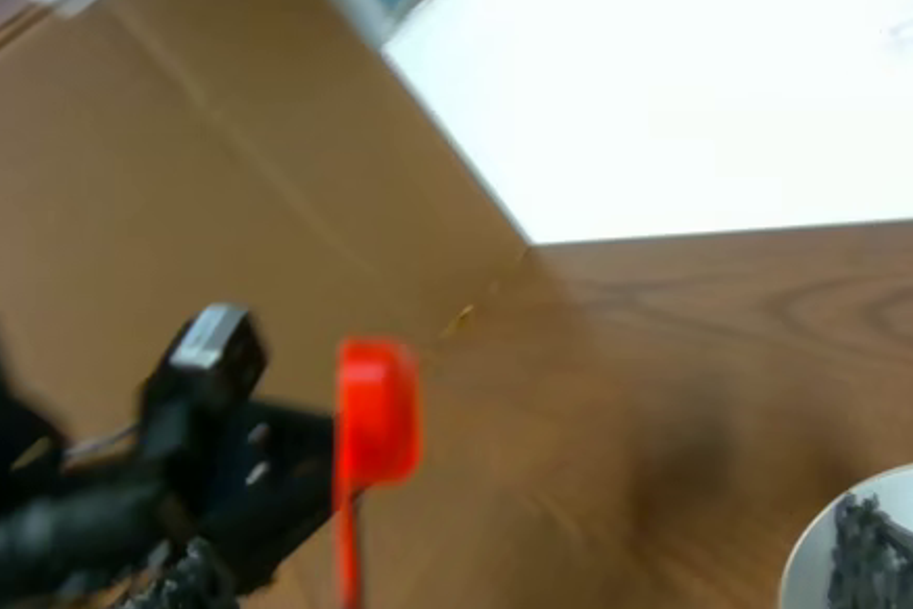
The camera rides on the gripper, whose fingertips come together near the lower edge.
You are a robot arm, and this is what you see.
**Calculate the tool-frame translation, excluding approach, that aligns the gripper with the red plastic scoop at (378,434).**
Left 5.3 centimetres; down 7.2 centimetres.

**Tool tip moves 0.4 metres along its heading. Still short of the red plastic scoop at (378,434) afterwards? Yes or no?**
No.

